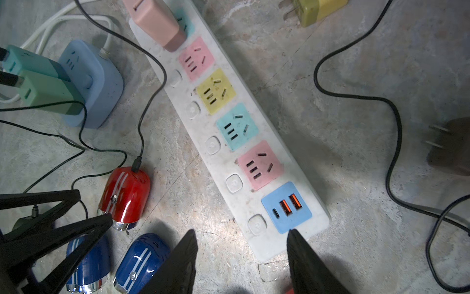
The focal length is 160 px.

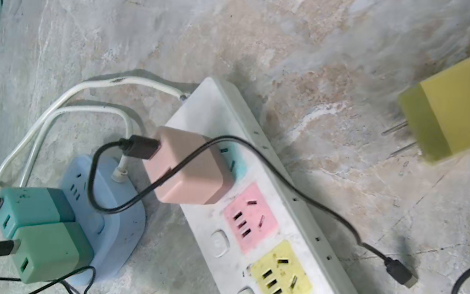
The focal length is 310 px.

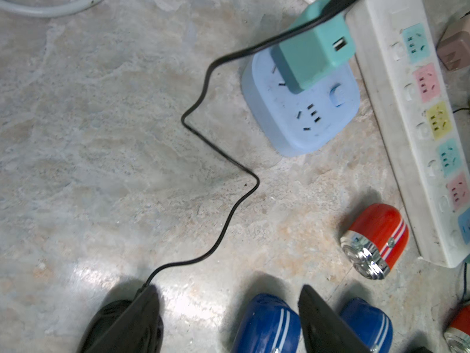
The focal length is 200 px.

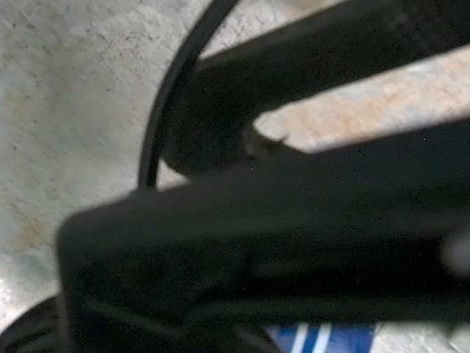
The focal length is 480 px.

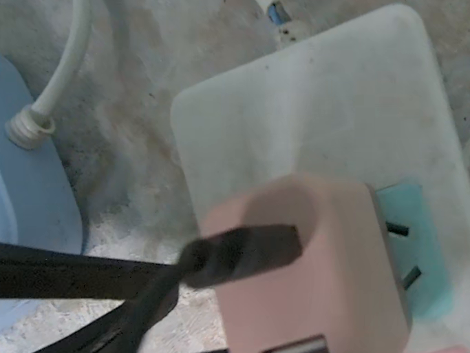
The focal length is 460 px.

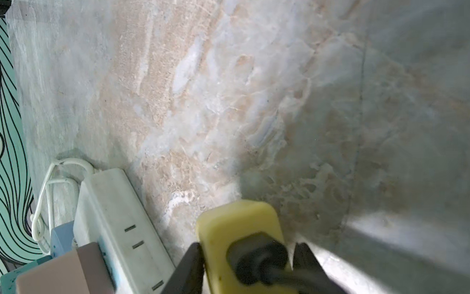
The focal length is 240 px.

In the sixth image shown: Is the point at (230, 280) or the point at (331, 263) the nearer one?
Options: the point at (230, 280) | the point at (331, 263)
the point at (230, 280)

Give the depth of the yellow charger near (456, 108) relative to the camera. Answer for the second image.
6 in.

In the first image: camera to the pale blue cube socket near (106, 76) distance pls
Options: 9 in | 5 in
9 in

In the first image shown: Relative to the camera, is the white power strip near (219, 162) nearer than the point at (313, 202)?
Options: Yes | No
No

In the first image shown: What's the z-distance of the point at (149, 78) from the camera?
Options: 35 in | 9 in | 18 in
9 in

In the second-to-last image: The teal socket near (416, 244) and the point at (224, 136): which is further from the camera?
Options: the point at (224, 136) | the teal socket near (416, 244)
the point at (224, 136)

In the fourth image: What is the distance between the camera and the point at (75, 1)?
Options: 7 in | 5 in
5 in

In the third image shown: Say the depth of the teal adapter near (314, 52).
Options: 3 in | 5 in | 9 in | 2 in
5 in

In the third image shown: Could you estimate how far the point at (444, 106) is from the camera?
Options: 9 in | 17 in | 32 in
9 in

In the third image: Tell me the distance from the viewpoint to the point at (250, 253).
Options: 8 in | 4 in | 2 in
8 in

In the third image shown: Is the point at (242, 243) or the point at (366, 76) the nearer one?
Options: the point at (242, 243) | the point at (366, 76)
the point at (242, 243)

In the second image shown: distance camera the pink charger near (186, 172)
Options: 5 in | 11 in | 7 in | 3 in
7 in

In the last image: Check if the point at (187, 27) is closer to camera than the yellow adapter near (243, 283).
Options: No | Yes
No

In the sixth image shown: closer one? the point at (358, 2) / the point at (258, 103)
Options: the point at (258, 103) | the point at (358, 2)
the point at (358, 2)

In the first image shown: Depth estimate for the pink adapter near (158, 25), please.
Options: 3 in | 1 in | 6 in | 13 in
6 in

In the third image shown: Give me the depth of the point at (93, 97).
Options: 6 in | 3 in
6 in

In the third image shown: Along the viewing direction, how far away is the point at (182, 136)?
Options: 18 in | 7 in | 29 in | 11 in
7 in

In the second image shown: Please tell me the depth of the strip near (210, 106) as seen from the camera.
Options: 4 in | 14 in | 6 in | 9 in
9 in

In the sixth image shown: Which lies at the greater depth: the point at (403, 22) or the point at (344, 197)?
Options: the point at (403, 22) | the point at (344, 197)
the point at (344, 197)

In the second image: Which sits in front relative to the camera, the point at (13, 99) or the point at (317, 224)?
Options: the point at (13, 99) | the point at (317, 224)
the point at (317, 224)

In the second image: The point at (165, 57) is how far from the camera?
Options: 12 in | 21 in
12 in

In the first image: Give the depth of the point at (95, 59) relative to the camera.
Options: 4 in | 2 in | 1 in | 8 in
8 in

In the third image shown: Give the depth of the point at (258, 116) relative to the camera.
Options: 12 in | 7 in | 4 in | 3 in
7 in

